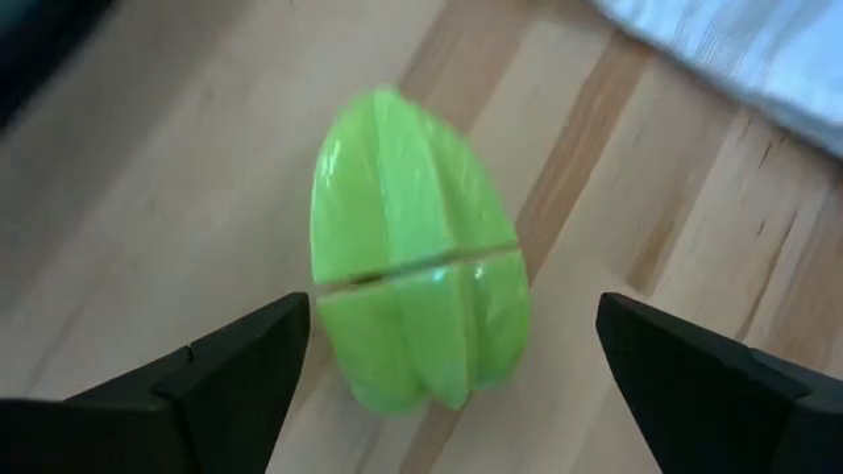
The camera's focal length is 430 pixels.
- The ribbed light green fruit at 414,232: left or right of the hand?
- Left.
